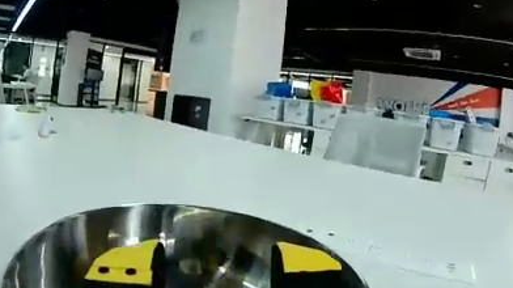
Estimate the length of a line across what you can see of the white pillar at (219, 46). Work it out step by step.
Real size ≈ 139.6 cm
Opposite edges: (174, 40), (281, 55)
Apparent size = √((281 - 174)² + (55 - 40)²) = 108 px
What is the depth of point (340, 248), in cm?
31.9
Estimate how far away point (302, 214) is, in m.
0.441
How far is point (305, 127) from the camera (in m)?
2.343
